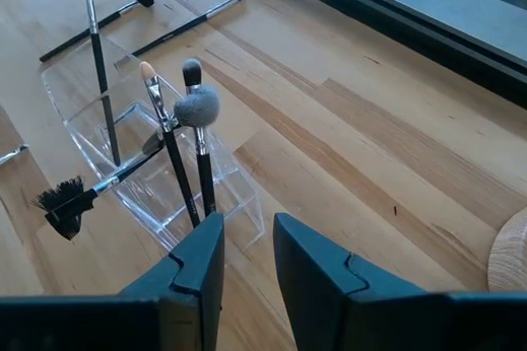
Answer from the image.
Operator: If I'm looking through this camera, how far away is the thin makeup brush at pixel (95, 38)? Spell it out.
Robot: two hundred forty-nine millimetres
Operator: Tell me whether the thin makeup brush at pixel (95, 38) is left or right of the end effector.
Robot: left
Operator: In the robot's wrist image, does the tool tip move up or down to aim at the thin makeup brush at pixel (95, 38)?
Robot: up
